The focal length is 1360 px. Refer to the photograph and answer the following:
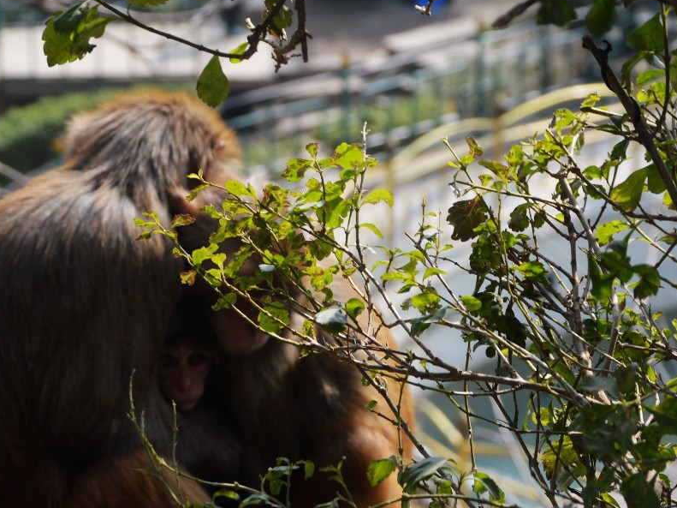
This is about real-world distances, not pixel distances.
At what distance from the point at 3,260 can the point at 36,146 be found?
52.4 feet

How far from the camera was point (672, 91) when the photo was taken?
95.6 inches

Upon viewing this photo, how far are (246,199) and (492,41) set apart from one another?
1588 cm

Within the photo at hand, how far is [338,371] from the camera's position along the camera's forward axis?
412 cm

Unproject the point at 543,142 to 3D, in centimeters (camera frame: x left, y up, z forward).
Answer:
(-37, 20, 255)

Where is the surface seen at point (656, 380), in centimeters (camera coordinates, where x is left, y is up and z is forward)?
(-54, -22, 239)

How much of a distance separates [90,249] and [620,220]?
160cm

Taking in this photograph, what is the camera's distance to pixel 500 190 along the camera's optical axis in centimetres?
247

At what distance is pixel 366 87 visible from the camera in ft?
45.1

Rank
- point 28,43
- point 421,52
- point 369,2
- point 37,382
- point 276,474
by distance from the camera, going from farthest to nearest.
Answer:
point 369,2 > point 28,43 > point 421,52 > point 37,382 > point 276,474

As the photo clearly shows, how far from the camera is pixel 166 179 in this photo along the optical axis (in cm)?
392

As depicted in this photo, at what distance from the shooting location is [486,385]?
2444mm

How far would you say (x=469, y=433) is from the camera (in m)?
2.40

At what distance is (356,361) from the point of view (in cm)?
241

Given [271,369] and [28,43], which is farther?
[28,43]

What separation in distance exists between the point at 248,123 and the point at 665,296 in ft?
14.7

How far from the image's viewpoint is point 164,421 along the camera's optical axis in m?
3.86

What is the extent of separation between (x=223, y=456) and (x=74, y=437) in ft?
1.69

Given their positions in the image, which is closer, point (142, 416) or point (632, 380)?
point (632, 380)

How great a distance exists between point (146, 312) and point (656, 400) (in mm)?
1551

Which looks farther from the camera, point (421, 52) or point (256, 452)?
point (421, 52)

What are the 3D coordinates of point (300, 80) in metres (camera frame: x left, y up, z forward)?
(0.55, 2.46, 19.56)

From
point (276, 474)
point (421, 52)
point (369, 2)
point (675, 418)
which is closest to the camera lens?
point (675, 418)
